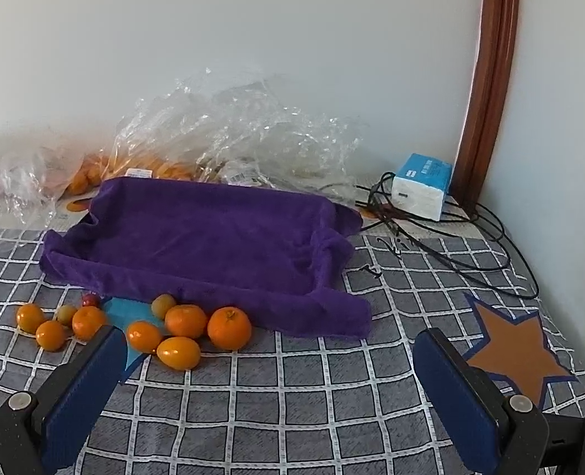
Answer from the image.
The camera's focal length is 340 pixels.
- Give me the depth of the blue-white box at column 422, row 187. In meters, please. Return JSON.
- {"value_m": 0.515}
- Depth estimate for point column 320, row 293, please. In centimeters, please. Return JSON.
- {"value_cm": 33.4}
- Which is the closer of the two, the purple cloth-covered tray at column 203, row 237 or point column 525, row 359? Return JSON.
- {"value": "point column 525, row 359"}
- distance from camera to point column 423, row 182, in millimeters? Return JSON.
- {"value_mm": 515}
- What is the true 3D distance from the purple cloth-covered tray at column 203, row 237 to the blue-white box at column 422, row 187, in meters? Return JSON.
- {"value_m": 0.343}
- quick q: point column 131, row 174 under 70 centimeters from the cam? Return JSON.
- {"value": true}
